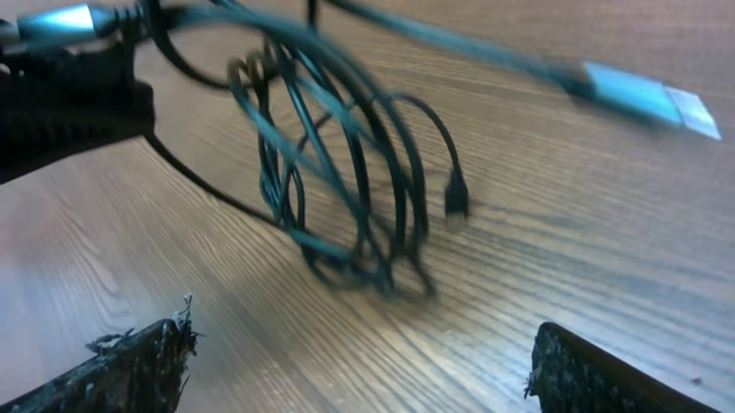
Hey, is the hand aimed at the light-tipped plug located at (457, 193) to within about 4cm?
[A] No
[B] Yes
A
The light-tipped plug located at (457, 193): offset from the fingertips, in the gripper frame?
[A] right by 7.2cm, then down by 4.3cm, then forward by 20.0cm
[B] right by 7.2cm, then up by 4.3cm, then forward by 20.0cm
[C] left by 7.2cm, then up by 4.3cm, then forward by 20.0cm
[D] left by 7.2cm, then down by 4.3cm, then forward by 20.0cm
A
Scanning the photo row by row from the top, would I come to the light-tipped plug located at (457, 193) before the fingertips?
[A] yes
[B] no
A
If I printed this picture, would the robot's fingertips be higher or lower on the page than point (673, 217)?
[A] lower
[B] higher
A
